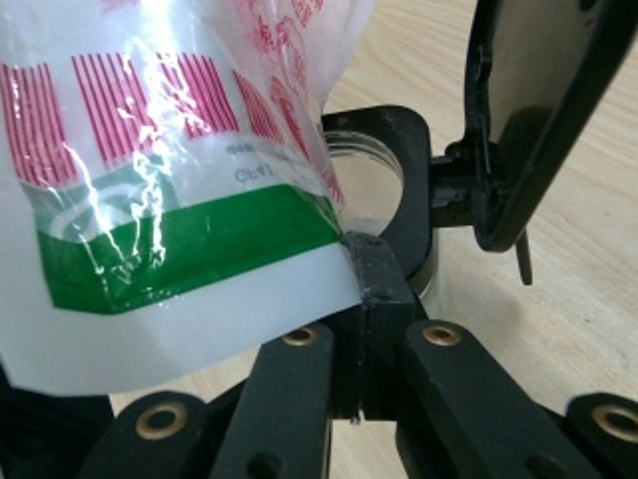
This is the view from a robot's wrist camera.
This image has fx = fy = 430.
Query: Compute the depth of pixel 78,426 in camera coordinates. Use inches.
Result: 12.1
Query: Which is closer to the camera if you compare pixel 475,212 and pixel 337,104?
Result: pixel 475,212
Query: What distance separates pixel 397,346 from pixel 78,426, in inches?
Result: 12.5
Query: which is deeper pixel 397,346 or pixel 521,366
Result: pixel 521,366
